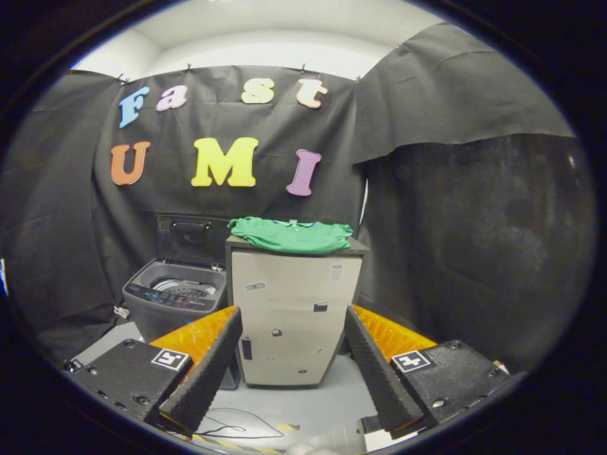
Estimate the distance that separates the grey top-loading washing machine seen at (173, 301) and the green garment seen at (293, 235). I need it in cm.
43.5
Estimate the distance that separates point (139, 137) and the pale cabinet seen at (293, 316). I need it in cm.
138.2
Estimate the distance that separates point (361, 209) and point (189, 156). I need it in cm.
101.3
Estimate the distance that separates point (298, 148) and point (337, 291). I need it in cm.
90.4
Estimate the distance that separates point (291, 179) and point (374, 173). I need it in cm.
45.9
